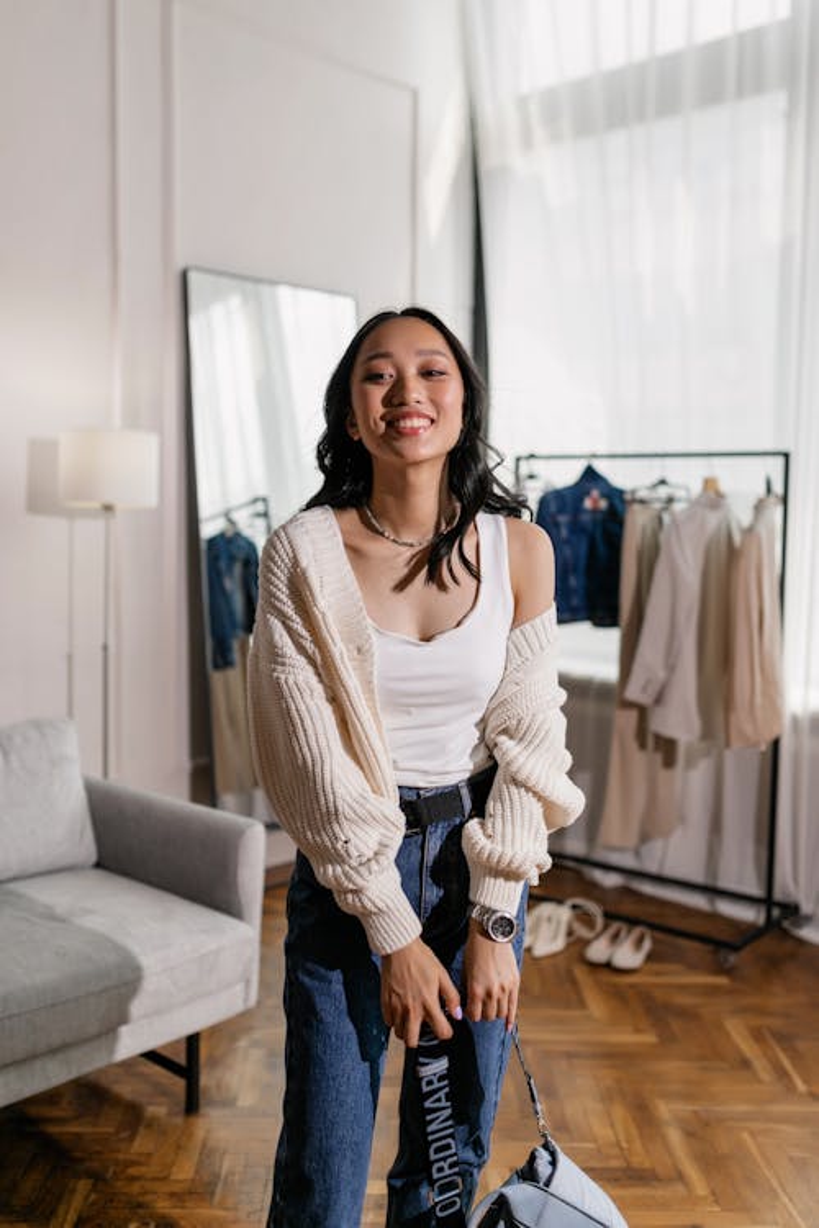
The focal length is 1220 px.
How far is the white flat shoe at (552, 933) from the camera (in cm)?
385.5
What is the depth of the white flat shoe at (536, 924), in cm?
393.2
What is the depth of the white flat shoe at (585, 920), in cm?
399.5
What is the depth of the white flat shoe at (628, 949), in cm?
368.6
